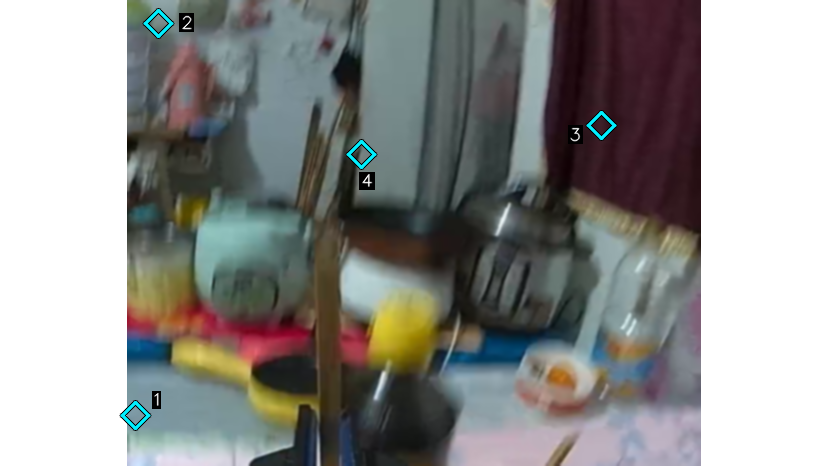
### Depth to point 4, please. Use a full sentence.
The photo places point 4 at a depth of 2.12 m.

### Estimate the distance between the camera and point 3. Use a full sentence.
Point 3 lies at roughly 0.87 m from the camera.

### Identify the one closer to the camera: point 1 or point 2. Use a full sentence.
Of point 1 and point 2, the shallower in depth is point 1.

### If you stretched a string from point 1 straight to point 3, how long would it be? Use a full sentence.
The 3D distance between point 1 and point 3 comes to 0.97 m.

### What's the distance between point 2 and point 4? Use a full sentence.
A straight line from point 2 to point 4 would be 1.22 m long.

